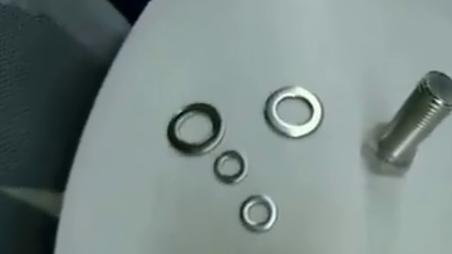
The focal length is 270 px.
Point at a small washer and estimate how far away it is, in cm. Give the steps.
Location: (295, 131)
Edges: (265, 112), (322, 112)
Apparent size = 322 - 265 = 57 px
Real size ≈ 3.5 cm
Depth = focal length · real size / apparent size = 270 · 3.5 / 57 = 16.6 cm
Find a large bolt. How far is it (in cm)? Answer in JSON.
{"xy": [391, 146], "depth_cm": 12.7}
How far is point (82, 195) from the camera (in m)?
0.143
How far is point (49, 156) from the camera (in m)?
0.171
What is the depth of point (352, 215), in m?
0.136
